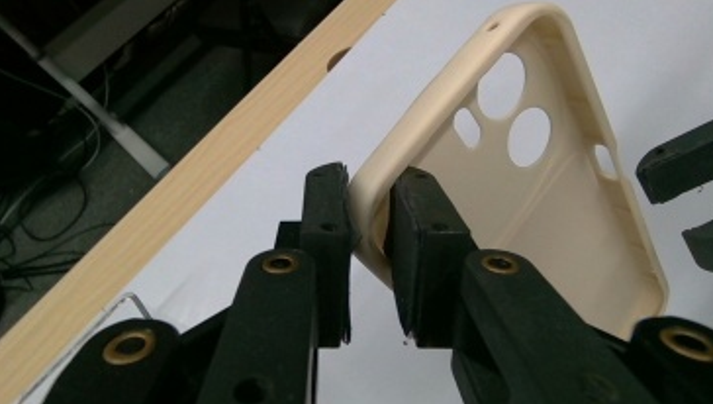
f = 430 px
Distance of the point at 555,169 from the lens? Use mm. A rough figure will do. Write numbers in words.
one hundred seventy-one millimetres

Need depth of the point at 44,279 from the camera. Use mm. A rough figure will do. Write numbers in words.
one thousand two hundred ninety-two millimetres

Is the point at 142,304 nearer than 820 millimetres to the camera or not? (yes/no)
yes

